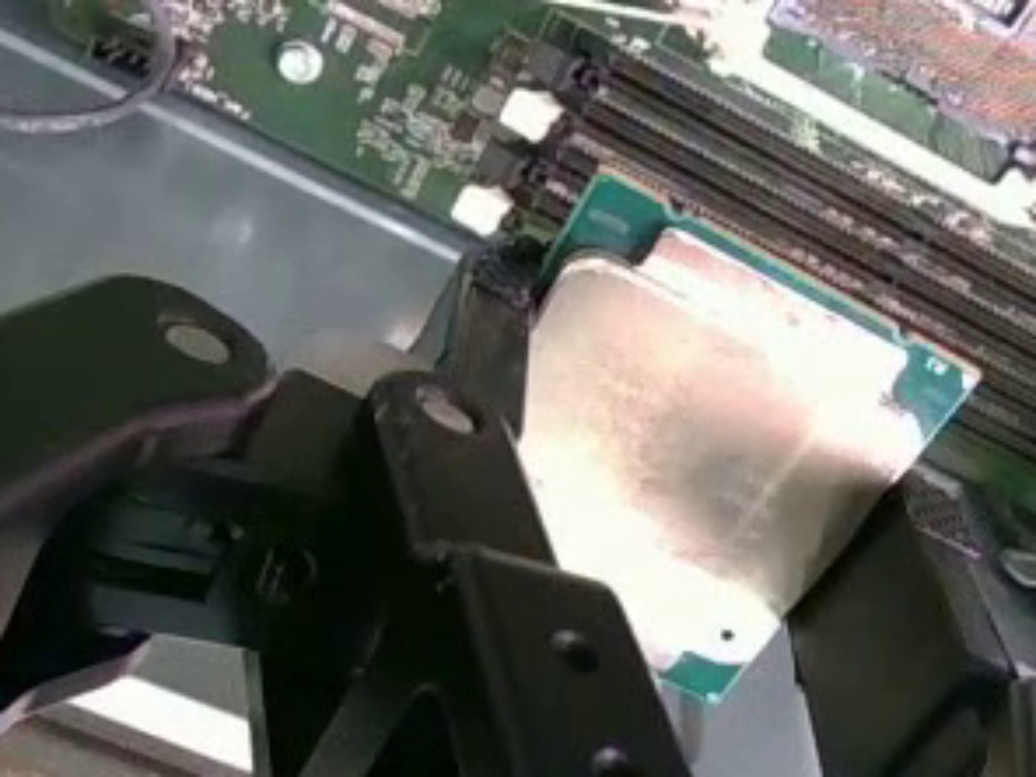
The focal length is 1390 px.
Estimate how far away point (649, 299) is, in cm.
14.4
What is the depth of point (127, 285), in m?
0.109
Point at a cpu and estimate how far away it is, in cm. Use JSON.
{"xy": [705, 425], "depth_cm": 15.0}
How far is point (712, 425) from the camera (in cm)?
15.0
